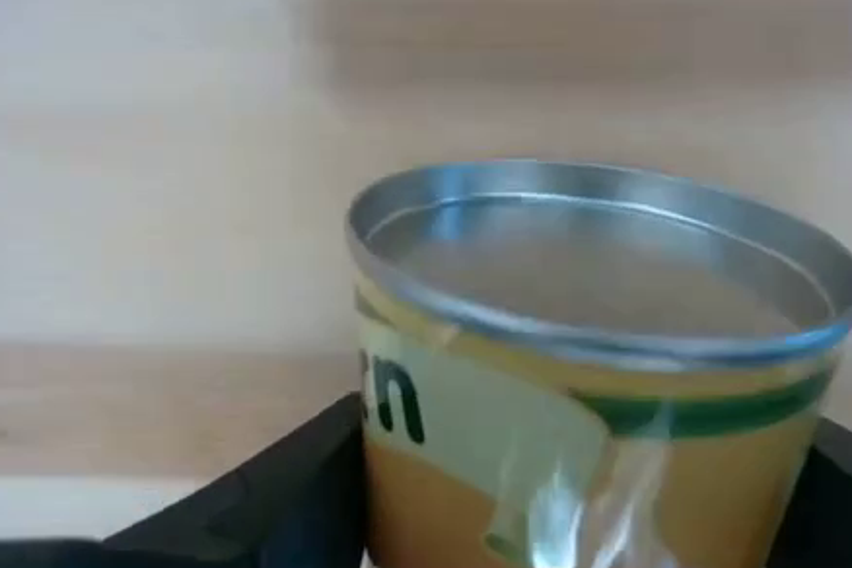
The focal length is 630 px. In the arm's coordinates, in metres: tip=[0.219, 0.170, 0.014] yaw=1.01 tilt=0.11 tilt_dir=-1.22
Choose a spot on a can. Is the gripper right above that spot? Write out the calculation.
Can: at (615, 454)
Going straight down, the gripper lands at: (544, 421)
Gap right in the image ≈ 0.006 m
Gap up in the image ≈ 0.022 m, after correcting for the viewing angle (in raw pixels, the point is below the landing spot)
Image right, in the arm's axes = (cos(yaw), sin(yaw)) = (cos(1.01), sin(1.01)) = (0.532, 0.847)
Image up, in the arm's axes = (-sin(yaw), cos(yaw)) = (-0.847, 0.532)
Move = gap right × image right + gap up × image up = 0.006 × (0.532, 0.847) + 0.022 × (-0.847, 0.532) = (-0.015, 0.017) m
New position = tip + move = (0.219, 0.170) + (-0.015, 0.017) = (0.204, 0.187) m
Length of the move = √((-0.015)² + 0.017²) = 0.023 m
Lined up (within 0.02 m)? 0.023 ≥ 0.02, so no
